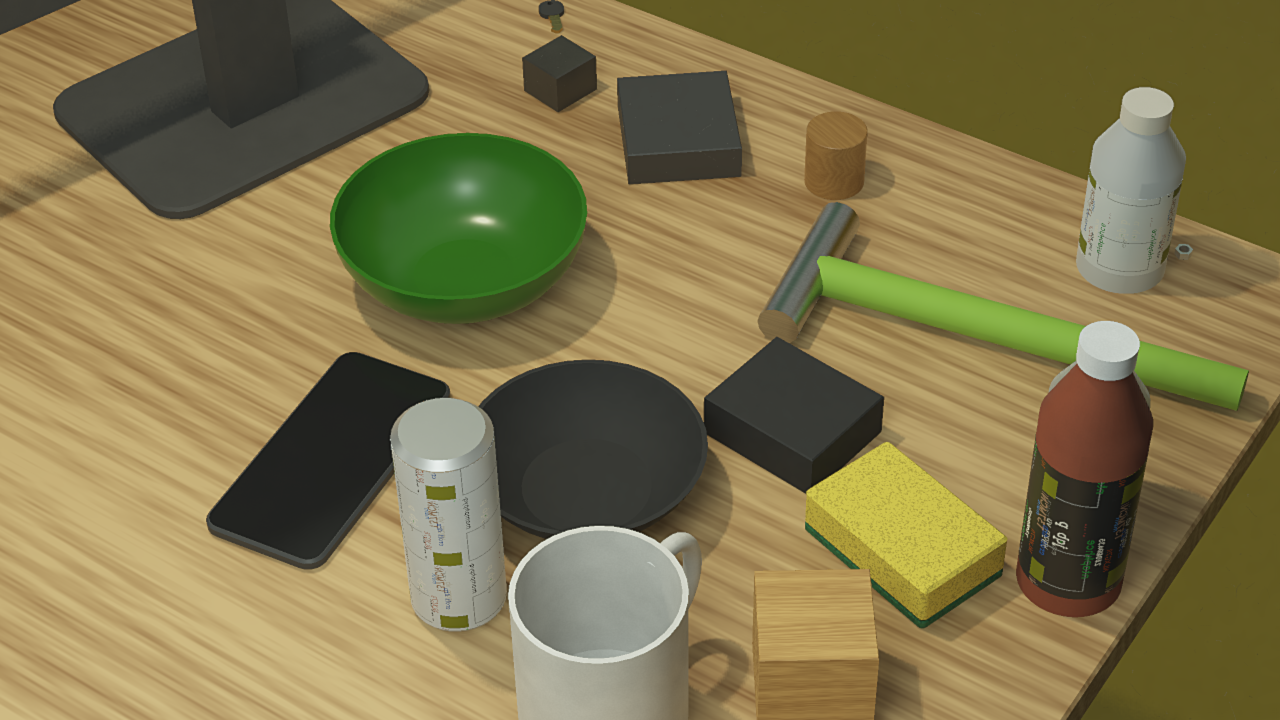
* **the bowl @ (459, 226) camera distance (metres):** 1.5
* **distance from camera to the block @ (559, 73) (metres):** 1.6
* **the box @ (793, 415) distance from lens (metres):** 1.4
